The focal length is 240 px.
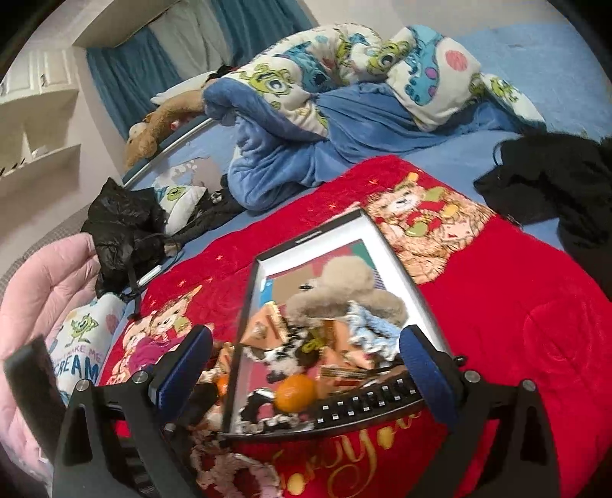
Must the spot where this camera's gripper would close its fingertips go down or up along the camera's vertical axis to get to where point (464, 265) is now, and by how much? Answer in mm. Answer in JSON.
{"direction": "up", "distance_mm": 29}

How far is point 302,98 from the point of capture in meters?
0.678

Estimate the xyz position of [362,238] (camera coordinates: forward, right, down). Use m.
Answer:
(0.370, 0.092, -0.034)

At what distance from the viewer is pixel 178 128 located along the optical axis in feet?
3.397

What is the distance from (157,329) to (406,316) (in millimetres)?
524

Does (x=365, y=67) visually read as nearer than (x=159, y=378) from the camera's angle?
No

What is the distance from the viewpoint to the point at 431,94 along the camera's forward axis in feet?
1.697

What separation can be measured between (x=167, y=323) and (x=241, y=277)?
21.4 cm

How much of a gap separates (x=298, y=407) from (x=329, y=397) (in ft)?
0.096

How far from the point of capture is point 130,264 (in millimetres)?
787

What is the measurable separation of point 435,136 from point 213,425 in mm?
905

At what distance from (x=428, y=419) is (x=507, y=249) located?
214 mm

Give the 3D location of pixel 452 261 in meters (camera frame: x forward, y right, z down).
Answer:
(0.247, 0.180, 0.003)

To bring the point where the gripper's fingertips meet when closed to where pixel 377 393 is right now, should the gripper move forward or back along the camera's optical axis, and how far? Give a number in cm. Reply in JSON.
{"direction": "forward", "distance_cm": 1.9}

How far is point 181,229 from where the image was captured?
3.337 ft

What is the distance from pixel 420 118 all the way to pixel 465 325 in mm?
713

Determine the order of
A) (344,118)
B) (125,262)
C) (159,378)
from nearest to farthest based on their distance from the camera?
(159,378) < (344,118) < (125,262)

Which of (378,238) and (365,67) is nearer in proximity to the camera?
(378,238)

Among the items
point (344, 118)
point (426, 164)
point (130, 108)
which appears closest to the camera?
point (426, 164)

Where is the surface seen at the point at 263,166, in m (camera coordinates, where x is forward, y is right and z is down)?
(0.752, -0.142, -0.317)

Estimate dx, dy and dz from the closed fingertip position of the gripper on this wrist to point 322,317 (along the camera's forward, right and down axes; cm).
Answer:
(10.3, 1.6, 2.2)

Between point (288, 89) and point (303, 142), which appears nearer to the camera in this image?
point (288, 89)

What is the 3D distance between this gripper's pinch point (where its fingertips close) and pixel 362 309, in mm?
86

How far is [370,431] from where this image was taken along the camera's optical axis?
148 mm

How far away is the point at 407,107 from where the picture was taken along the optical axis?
1.988 ft

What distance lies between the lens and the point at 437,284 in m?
0.237

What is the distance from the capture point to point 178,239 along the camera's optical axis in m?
0.965
